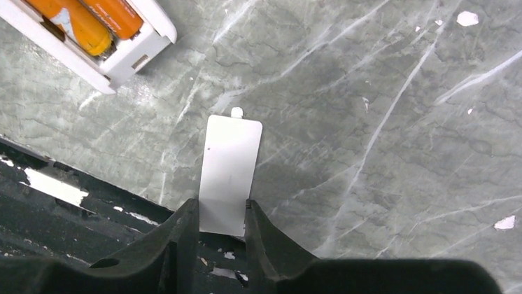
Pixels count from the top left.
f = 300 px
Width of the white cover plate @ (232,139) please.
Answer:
About 2.4cm across.
